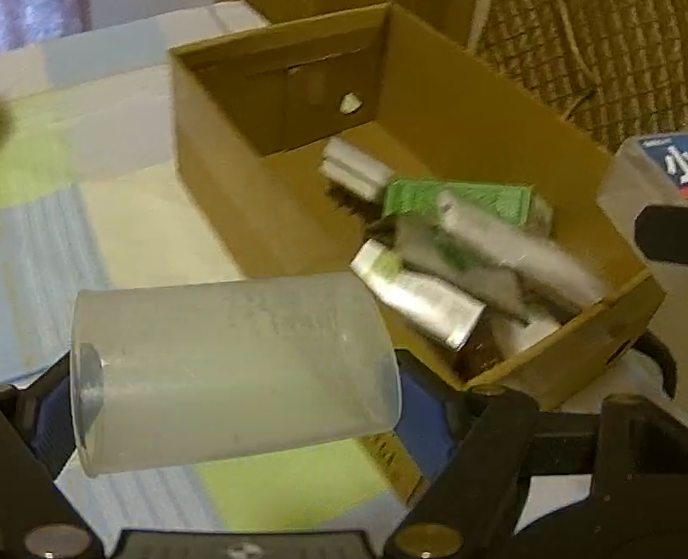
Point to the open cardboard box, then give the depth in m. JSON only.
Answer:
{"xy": [223, 166], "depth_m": 0.412}

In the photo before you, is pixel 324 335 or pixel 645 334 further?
pixel 645 334

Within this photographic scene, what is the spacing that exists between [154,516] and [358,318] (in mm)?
257

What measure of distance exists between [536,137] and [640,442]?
386 mm

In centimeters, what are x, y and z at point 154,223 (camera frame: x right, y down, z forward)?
(-15.1, -4.4, 49.0)

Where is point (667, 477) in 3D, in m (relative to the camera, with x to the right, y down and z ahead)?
(0.043, 0.027, 0.073)

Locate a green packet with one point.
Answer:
(475, 194)

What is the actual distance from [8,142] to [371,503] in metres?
0.457

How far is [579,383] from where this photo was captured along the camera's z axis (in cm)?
40.3

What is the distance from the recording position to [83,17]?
144.9cm

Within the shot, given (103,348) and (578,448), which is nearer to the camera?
(578,448)

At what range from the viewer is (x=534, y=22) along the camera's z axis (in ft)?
2.849

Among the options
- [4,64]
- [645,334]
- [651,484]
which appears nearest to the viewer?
[651,484]

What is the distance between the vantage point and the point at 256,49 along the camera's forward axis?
0.471 meters

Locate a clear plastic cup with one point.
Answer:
(232, 374)

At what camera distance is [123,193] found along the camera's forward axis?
50.7cm

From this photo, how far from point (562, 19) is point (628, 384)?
0.593 meters

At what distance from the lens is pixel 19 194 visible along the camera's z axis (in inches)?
19.26

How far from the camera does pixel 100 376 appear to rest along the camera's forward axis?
4.60 inches

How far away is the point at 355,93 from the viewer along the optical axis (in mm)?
570
